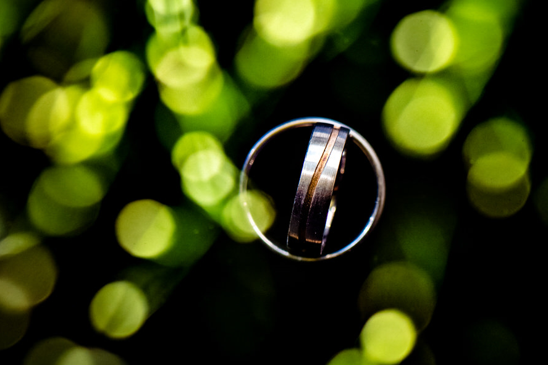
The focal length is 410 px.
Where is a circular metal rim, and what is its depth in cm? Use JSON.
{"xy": [356, 141], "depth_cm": 6.1}
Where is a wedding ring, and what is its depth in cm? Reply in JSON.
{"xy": [317, 188], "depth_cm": 5.2}
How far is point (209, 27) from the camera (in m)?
0.064
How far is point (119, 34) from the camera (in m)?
0.064
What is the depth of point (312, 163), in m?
0.053
